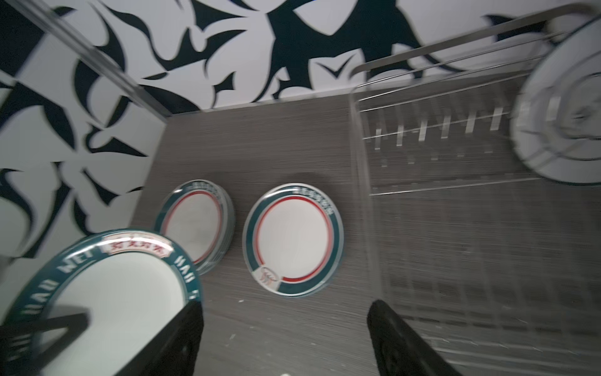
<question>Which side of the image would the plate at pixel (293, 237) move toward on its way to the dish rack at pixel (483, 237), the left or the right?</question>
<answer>right</answer>
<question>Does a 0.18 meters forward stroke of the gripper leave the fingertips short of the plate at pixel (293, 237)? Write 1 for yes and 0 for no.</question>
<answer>1</answer>
